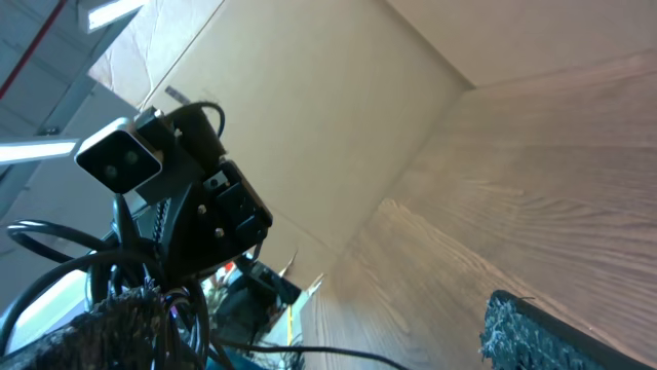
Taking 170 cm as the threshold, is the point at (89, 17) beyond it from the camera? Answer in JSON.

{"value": true}

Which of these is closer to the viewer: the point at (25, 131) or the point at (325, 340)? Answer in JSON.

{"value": "point at (325, 340)"}

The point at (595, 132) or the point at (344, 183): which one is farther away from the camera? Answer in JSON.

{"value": "point at (344, 183)"}

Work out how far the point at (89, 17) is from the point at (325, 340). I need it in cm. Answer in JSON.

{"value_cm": 286.2}

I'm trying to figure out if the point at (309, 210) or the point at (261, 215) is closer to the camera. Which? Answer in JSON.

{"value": "point at (261, 215)"}

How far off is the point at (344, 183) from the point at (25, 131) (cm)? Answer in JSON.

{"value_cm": 334.0}

